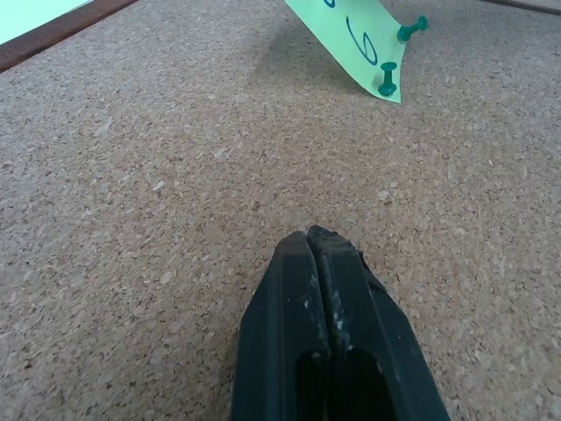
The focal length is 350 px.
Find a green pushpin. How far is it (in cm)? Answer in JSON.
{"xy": [388, 87], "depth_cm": 15.6}
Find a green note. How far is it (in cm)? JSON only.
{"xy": [357, 30], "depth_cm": 15.7}
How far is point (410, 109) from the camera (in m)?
0.15
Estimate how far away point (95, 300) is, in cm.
9.6
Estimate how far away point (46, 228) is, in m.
0.11
